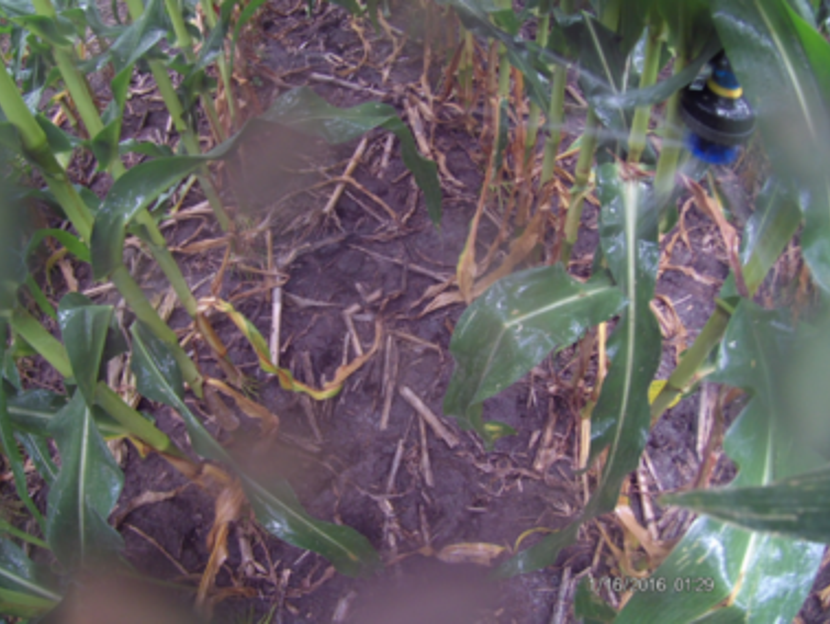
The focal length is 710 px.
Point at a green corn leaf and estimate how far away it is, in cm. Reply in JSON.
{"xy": [629, 354], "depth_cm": 70.6}
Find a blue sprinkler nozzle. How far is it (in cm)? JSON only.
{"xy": [716, 115], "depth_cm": 65.6}
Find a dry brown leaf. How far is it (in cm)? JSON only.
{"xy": [470, 552], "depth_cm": 88.6}
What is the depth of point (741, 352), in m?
0.597
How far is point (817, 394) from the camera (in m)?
0.579
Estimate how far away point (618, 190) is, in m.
0.746
